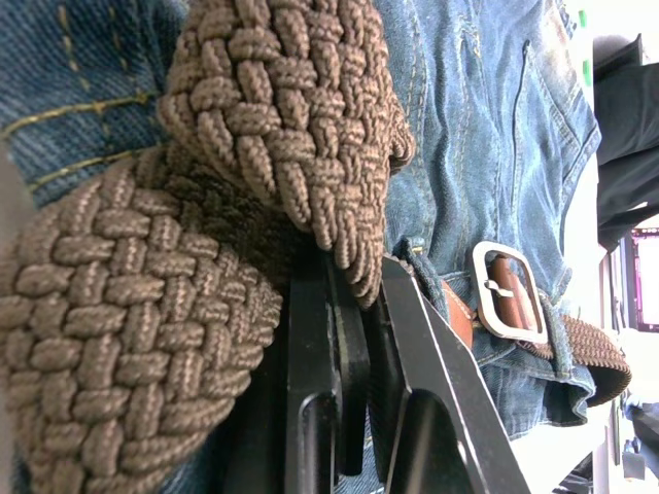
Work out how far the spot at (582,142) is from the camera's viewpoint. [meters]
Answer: 0.391
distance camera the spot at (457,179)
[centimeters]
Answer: 19.1
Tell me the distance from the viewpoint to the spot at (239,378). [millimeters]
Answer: 57
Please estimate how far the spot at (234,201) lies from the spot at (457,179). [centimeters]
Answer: 14.9
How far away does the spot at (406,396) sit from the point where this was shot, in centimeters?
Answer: 5.7
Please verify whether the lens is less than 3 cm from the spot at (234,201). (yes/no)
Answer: no
